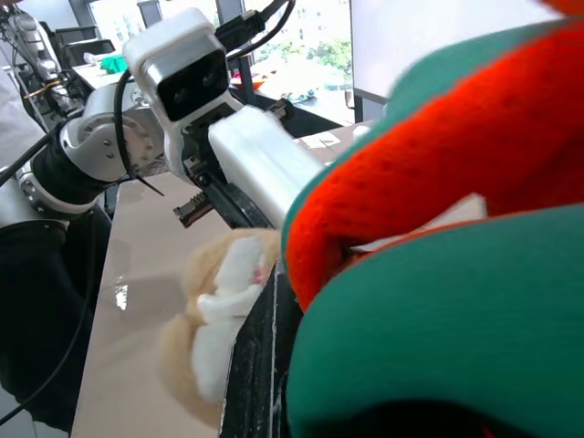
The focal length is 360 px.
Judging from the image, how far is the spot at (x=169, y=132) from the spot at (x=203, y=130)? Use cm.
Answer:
1.9 centimeters
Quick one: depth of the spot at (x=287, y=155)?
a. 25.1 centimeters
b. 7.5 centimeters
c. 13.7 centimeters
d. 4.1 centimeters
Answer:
c
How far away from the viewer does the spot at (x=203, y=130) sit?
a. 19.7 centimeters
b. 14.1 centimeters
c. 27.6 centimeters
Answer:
a
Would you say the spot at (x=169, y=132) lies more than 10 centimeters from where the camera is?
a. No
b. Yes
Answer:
b
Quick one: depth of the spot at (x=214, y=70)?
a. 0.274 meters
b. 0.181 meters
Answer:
b
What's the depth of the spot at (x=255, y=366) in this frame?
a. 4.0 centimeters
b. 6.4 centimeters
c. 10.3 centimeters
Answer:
b
